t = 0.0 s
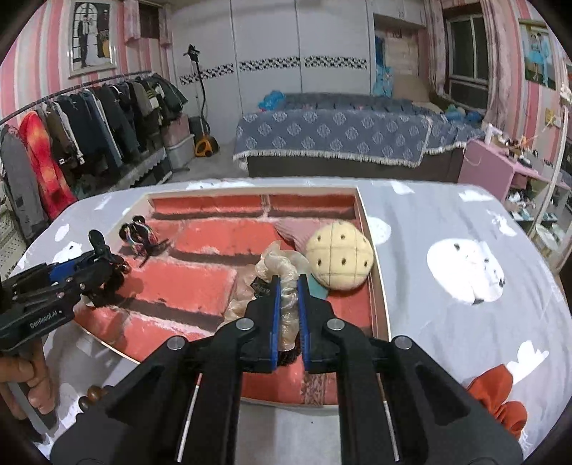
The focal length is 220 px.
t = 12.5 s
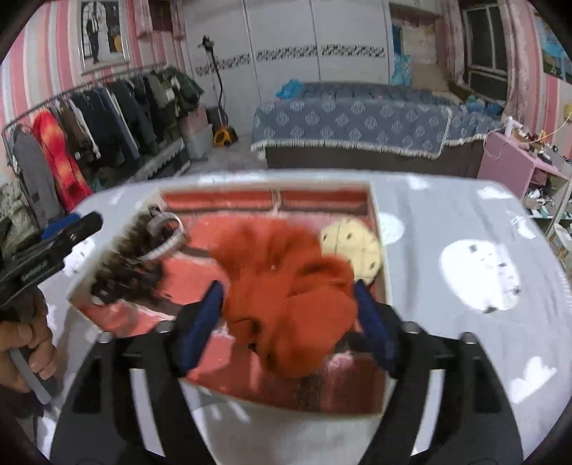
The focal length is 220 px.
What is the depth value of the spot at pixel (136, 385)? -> about 0.12 m
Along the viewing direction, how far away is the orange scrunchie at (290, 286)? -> about 0.11 m
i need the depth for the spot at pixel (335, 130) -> about 1.23 m
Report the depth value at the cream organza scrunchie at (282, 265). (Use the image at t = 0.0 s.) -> about 0.13 m
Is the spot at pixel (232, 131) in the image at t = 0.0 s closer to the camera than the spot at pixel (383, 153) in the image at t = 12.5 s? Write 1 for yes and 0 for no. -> 0
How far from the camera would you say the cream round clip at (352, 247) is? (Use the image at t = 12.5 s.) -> about 0.16 m
